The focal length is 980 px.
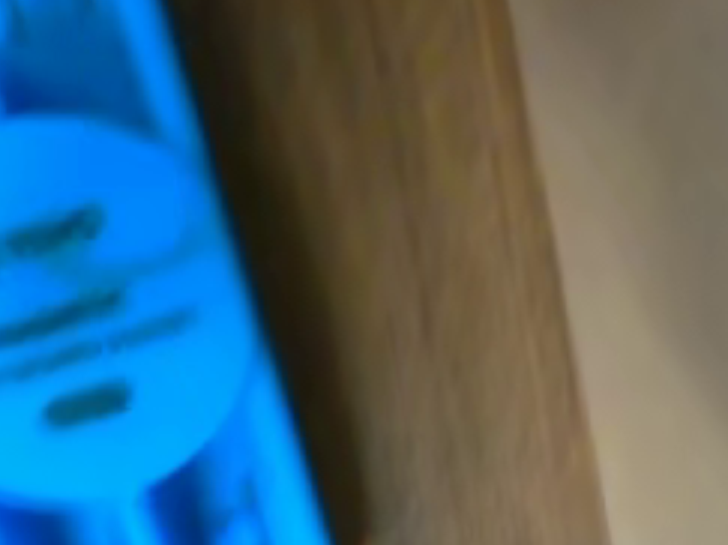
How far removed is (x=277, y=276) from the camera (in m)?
0.163

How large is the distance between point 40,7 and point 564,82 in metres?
0.080

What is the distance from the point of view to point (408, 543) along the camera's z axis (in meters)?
0.178

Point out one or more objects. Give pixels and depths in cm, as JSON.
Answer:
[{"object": "blue case", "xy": [43, 282], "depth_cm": 12.7}]

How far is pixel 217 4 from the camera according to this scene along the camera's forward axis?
15.4 cm

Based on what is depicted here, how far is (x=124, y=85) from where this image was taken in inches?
5.26

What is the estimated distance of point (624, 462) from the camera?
0.572 ft

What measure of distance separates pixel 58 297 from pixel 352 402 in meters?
0.061

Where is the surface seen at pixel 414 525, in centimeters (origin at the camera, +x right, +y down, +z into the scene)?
(0.9, 4.6, 17.8)

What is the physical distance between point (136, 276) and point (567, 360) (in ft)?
0.272

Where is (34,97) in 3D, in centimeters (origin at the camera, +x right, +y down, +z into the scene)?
(-4.6, -2.4, 13.2)

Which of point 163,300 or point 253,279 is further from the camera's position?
point 253,279

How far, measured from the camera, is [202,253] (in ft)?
0.430

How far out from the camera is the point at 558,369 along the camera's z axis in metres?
0.178

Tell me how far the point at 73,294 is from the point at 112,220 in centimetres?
1.1

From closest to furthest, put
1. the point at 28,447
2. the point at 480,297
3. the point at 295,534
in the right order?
1. the point at 28,447
2. the point at 295,534
3. the point at 480,297

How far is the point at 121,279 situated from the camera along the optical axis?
0.424 feet

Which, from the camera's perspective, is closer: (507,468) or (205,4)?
(205,4)
